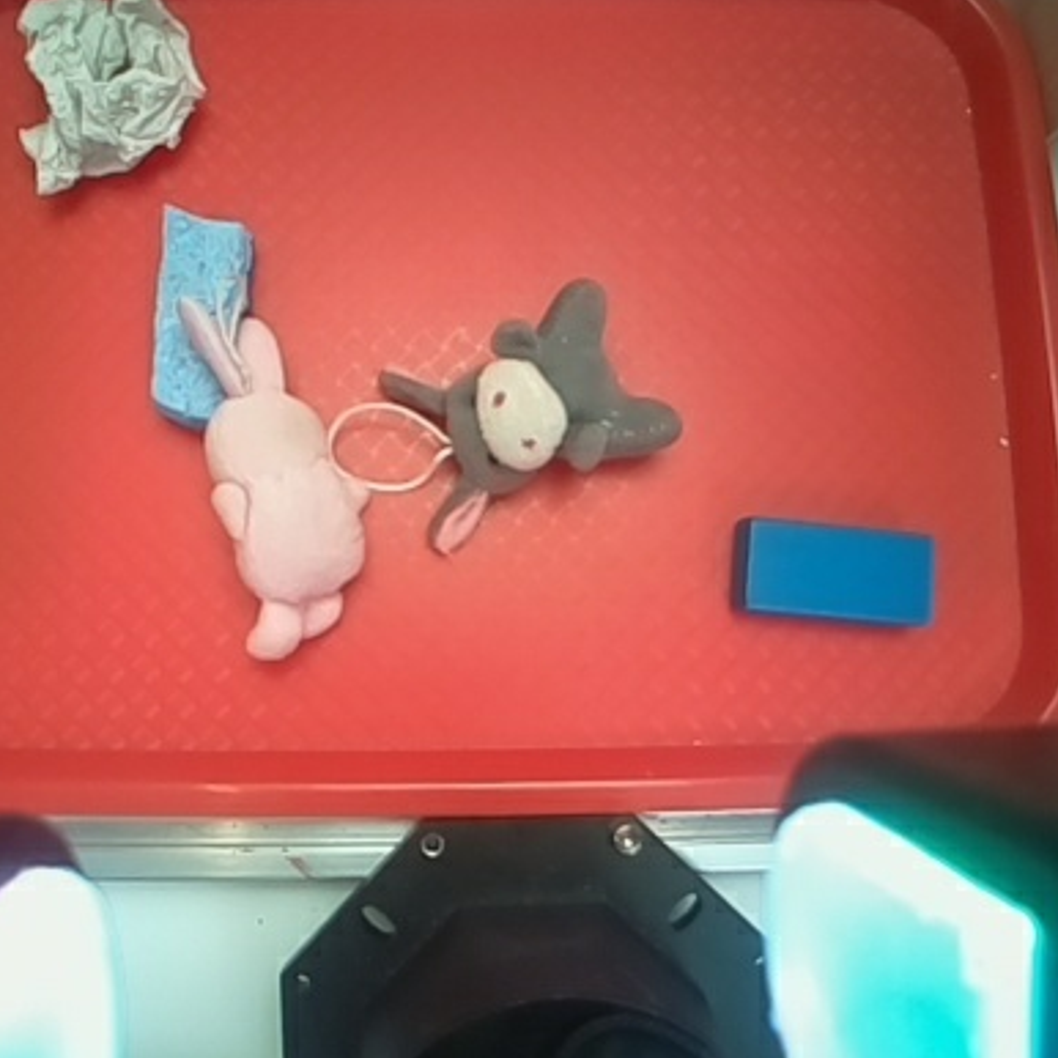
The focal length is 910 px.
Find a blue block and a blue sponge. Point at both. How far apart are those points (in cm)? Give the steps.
Blue block: at (829, 568), depth ≈ 29.3 cm
Blue sponge: at (185, 374), depth ≈ 29.3 cm
Offset across the image ≈ 21.9 cm
Depth offset = 29.3 - 29.3 = 0.0 cm
Total distance = √(offset across the image² + depth offset²) = √(21.9² + 0.0²) = 21.9 cm
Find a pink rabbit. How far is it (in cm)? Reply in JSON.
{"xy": [278, 500], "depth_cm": 27.1}
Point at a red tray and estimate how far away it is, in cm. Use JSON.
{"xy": [445, 735], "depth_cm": 29.6}
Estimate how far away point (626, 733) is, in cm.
29.8
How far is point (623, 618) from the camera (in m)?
0.301
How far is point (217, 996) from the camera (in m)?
0.290
